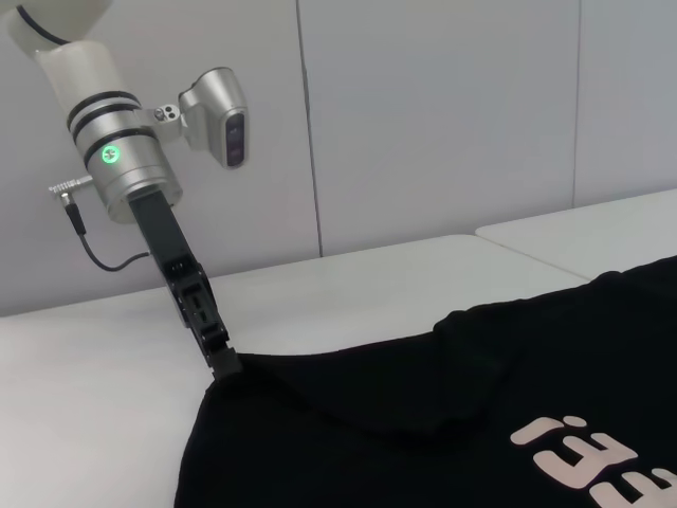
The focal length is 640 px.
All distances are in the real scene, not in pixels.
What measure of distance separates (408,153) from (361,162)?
0.07 meters

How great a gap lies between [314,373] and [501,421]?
0.486ft

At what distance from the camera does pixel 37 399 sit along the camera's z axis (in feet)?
1.66

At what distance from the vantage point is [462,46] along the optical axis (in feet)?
2.68

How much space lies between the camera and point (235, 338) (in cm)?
59.2

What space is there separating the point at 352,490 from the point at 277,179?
490 mm

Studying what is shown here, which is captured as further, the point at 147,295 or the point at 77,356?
the point at 147,295

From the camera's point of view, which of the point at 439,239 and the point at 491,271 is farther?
the point at 439,239

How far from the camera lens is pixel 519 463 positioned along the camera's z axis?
0.37m

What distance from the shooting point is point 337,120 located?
2.596 ft

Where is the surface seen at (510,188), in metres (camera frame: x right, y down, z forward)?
(0.233, -0.095, 0.907)

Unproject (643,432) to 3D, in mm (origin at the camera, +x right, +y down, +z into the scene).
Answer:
(182, 107, 394)

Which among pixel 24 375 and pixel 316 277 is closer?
pixel 24 375

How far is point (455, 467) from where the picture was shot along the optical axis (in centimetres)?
37.5

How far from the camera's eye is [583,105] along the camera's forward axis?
90.6cm

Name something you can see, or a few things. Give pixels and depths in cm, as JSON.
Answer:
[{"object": "grey panelled wall", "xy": [424, 118], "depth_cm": 83.0}]

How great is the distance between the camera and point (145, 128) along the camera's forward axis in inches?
19.03

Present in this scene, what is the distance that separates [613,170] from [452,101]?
296 mm
